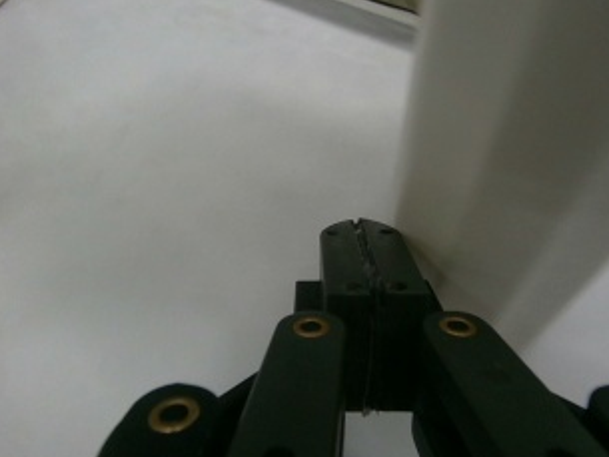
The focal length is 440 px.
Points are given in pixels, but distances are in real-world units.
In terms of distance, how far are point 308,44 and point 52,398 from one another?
170mm

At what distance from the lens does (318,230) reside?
14.5 cm

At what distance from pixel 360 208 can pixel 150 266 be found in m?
0.072

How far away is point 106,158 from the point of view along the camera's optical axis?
17.2 centimetres

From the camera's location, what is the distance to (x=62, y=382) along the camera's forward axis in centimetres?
12.4

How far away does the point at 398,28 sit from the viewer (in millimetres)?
202

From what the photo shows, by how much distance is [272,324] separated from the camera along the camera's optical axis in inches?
5.03

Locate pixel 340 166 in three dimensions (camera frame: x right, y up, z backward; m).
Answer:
(0.013, 0.023, -0.159)

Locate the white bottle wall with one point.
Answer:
(544, 132)

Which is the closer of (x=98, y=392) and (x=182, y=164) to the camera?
(x=98, y=392)

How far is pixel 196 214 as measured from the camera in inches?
6.02

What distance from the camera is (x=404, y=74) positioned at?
0.601 ft

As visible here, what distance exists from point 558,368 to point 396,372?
0.062 metres

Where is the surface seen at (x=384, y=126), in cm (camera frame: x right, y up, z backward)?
(3.1, 4.0, -16.8)

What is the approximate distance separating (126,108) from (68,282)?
8.2 cm

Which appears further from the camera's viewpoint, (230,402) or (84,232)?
(84,232)

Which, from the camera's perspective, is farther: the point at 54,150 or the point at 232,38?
the point at 232,38

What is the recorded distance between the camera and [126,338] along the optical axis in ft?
0.426
